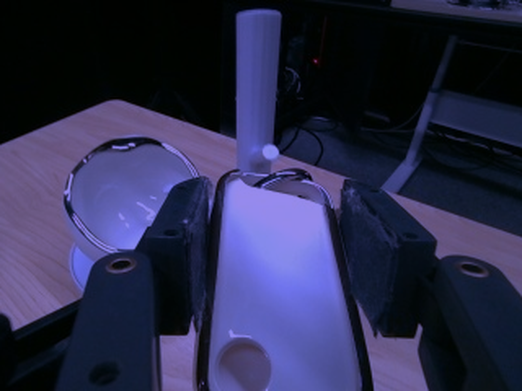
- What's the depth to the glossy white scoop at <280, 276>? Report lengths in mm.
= 79
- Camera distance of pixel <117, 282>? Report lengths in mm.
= 61
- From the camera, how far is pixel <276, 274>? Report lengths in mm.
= 79
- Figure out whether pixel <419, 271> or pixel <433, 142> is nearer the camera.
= pixel <419, 271>
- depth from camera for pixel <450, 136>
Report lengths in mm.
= 1919
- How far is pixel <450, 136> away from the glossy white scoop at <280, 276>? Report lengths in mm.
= 2122
